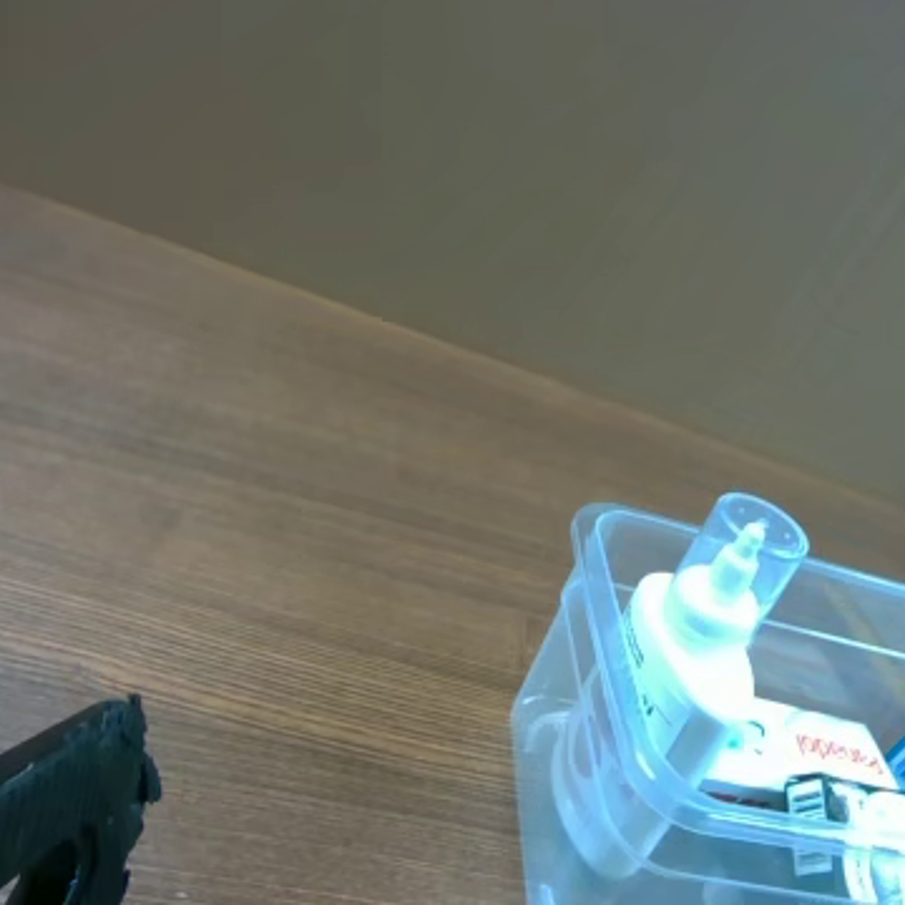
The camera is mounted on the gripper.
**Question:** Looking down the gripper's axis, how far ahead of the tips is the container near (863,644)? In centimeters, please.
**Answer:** 22 centimetres

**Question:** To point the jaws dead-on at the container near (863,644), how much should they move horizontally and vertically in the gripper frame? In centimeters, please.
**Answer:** 14 centimetres to the right; 17 centimetres down

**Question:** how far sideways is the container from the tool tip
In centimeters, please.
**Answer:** 14 centimetres to the right

